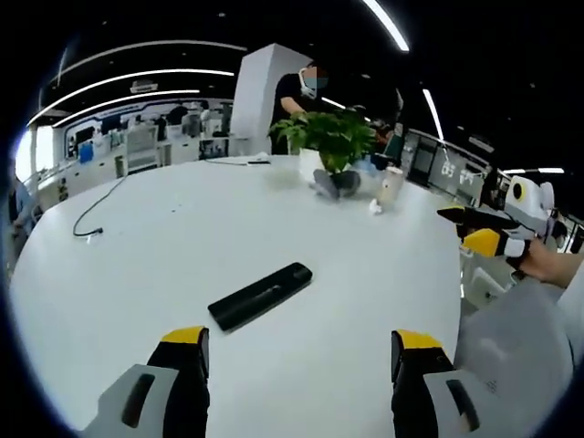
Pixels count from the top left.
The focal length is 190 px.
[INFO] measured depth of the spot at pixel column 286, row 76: 1.141 m
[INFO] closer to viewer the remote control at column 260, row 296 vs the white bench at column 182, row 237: the remote control
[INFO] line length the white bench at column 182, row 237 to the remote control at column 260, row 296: 0.206 m
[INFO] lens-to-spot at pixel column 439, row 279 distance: 0.327 m
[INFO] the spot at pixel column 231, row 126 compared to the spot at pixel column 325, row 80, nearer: the spot at pixel column 325, row 80
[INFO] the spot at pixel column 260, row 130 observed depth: 2.510 m
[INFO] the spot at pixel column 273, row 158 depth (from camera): 1.103 m
